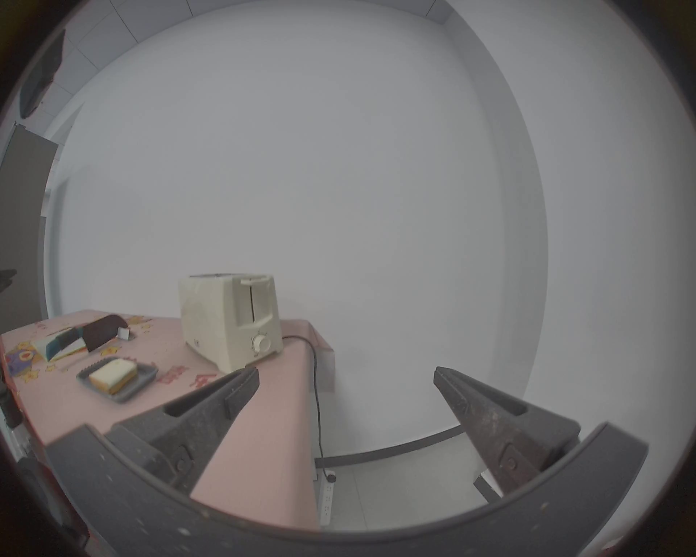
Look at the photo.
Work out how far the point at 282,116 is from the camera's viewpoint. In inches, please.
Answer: Approx. 19.3 in.
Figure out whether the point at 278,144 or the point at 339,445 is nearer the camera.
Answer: The point at 278,144.
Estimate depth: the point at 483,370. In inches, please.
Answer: Approx. 23.1 in.
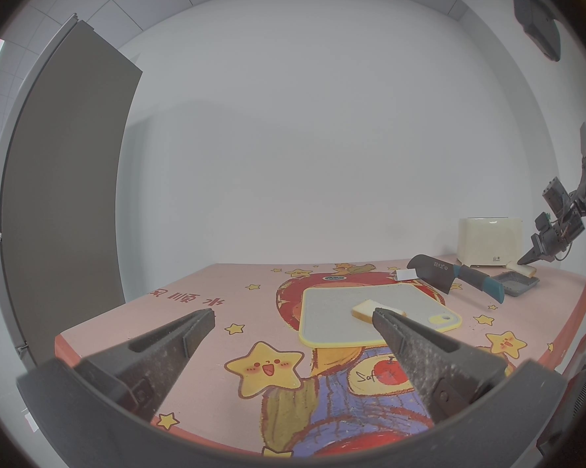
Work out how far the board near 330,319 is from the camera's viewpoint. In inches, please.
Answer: Approx. 10.2 in.
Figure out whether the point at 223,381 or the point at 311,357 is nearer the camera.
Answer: The point at 223,381.
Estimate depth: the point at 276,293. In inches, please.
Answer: Approx. 14.9 in.
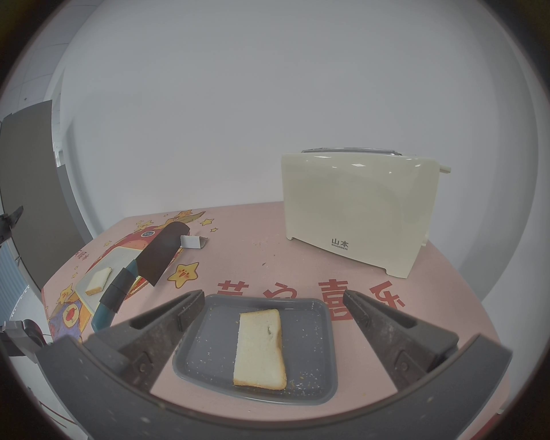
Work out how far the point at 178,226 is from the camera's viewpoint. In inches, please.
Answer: Approx. 10.2 in.
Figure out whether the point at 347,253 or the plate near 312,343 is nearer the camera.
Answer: The plate near 312,343.
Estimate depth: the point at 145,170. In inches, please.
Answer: Approx. 18.5 in.
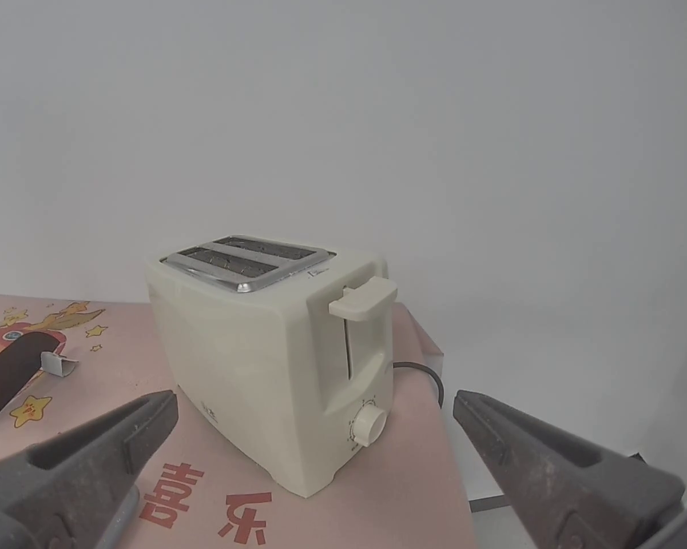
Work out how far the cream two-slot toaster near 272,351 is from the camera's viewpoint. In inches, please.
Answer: Approx. 6.7 in.
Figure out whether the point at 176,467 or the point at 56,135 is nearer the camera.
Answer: The point at 176,467.
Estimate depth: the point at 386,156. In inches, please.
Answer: Approx. 16.3 in.
